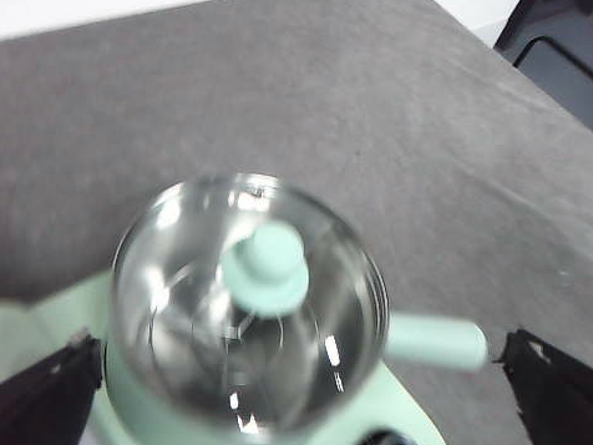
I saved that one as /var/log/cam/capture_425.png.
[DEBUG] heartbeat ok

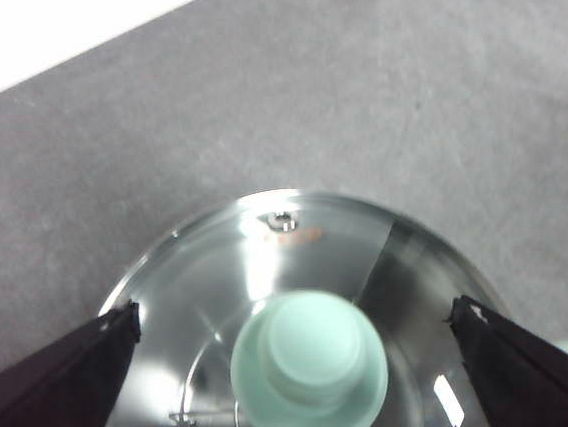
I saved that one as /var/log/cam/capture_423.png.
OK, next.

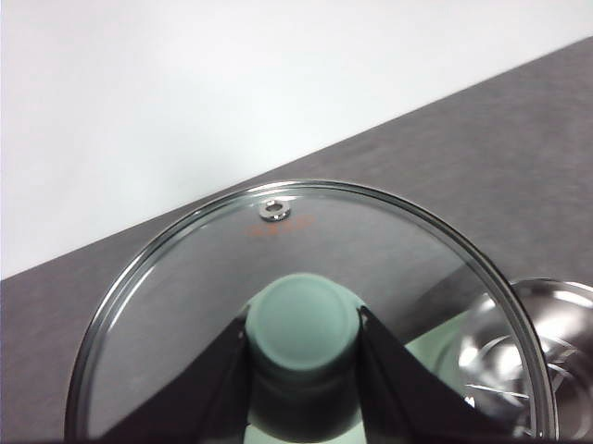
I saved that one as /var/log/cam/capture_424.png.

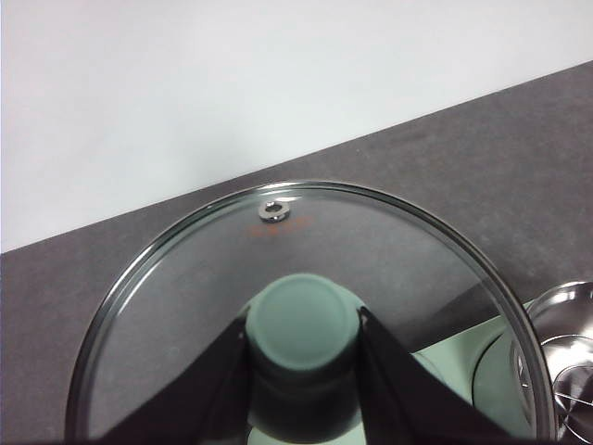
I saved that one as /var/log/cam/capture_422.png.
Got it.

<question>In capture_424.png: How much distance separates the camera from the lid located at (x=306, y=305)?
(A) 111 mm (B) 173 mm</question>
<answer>(A) 111 mm</answer>
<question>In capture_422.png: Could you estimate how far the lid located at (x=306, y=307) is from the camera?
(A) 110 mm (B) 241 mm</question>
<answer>(A) 110 mm</answer>
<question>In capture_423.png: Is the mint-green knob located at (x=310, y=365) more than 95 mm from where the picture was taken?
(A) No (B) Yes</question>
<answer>(B) Yes</answer>
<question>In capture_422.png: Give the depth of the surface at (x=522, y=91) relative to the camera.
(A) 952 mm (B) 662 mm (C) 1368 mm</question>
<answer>(B) 662 mm</answer>
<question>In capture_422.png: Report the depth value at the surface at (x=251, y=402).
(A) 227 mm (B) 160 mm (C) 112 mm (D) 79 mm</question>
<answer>(C) 112 mm</answer>
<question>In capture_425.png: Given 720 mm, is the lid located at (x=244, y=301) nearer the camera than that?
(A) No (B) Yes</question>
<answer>(B) Yes</answer>
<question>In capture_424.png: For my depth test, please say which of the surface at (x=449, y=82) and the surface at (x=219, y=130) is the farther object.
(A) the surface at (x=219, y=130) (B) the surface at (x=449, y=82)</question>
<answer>(B) the surface at (x=449, y=82)</answer>
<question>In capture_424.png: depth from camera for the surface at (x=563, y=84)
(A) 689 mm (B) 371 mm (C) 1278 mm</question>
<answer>(A) 689 mm</answer>
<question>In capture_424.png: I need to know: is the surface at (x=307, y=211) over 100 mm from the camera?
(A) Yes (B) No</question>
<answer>(A) Yes</answer>
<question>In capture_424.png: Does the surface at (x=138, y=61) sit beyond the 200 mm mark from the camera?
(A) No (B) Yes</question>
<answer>(B) Yes</answer>
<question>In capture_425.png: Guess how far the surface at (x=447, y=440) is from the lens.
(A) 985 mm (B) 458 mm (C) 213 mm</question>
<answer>(B) 458 mm</answer>
